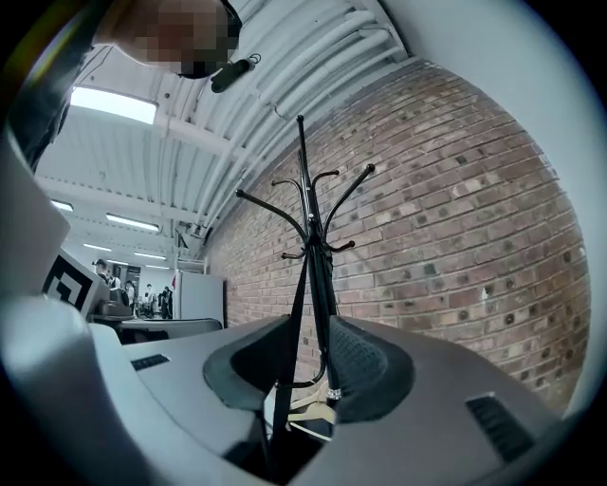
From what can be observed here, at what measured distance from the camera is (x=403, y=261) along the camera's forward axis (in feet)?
1.52

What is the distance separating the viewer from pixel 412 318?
404 mm

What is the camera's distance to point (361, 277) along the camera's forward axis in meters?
0.57

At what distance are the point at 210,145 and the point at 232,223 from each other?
102.0 centimetres

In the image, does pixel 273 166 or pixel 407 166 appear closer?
pixel 407 166

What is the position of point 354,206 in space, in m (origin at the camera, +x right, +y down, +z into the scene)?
(0.229, -0.184, 0.644)

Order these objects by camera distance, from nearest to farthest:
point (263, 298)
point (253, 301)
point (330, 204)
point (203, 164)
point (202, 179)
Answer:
point (330, 204), point (263, 298), point (253, 301), point (203, 164), point (202, 179)

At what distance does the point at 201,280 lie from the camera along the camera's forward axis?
1.45m

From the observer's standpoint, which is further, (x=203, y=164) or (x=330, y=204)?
(x=203, y=164)

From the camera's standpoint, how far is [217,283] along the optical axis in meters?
1.59

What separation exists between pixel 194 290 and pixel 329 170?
1785mm

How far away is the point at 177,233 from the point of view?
8.888ft

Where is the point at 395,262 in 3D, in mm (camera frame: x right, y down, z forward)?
(335, 63, 486)

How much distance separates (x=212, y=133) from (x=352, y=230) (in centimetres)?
182.0

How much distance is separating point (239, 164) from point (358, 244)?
142.0 centimetres

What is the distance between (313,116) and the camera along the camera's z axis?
3.268ft

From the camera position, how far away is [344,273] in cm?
62.2

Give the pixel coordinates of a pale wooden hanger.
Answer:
[308, 414]

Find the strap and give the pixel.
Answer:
[297,308]
